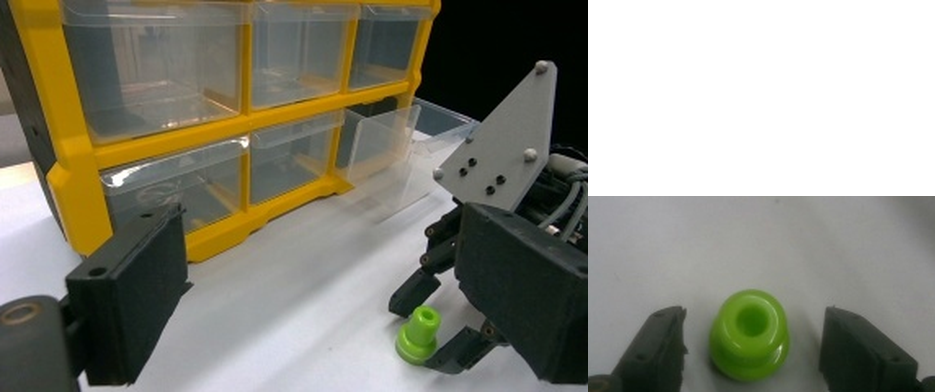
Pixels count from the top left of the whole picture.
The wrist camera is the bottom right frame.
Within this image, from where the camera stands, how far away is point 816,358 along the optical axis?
11.4 cm

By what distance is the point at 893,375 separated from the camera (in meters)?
0.067

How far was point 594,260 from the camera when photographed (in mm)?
120

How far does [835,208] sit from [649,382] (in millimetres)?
101

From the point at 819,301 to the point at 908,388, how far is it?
2.19 inches

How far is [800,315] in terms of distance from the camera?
0.387 feet

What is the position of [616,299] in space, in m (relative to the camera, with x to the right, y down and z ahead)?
(-0.056, 0.002, 0.116)

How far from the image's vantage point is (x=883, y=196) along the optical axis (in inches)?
5.32

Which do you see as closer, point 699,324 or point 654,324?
point 654,324

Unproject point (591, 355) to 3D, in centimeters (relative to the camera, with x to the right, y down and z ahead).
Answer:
(-6.3, 2.3, 10.9)

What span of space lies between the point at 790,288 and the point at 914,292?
4.5cm

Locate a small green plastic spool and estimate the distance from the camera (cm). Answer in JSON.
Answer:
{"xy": [748, 334], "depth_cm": 10.0}

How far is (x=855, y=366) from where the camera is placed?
76 mm

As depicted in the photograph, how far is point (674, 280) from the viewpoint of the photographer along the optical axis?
12.0 centimetres

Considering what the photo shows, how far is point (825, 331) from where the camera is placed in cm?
9.3

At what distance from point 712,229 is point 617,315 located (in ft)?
0.164

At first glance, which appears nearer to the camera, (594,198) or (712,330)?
(712,330)

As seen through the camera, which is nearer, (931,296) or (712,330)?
(712,330)
